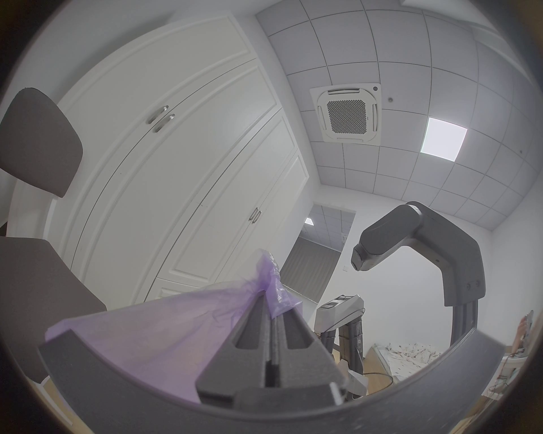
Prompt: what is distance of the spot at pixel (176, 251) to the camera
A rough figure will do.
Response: Roughly 0.7 metres from the viewpoint.

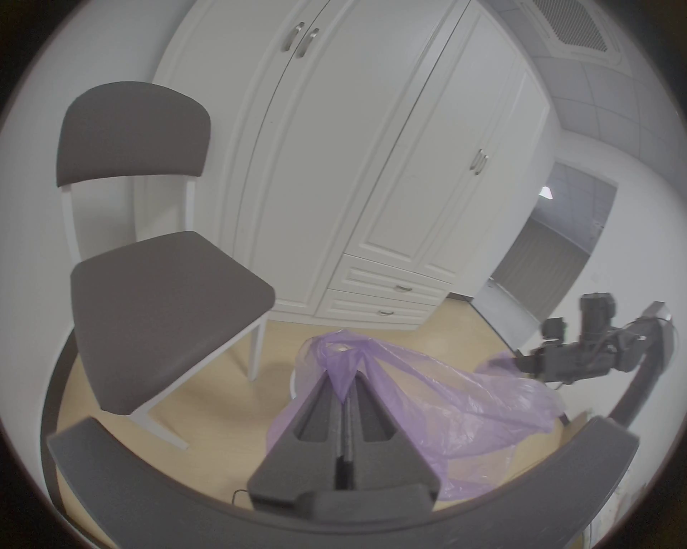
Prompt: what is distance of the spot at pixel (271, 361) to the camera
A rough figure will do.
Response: Roughly 0.7 metres from the viewpoint.

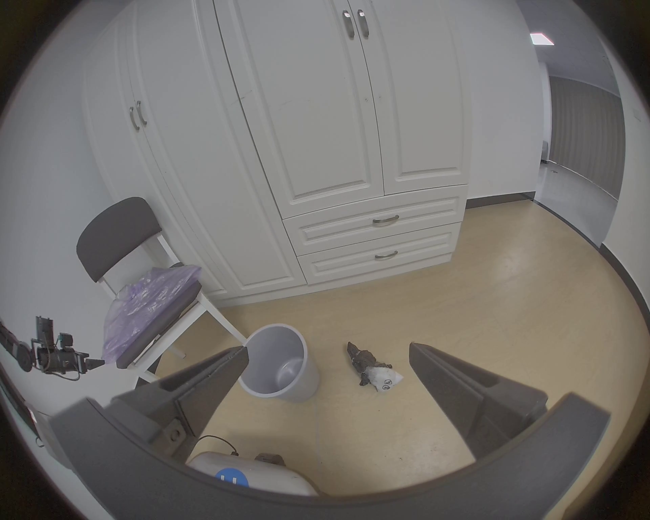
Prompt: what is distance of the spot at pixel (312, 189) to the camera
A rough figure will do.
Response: Roughly 0.6 metres from the viewpoint.

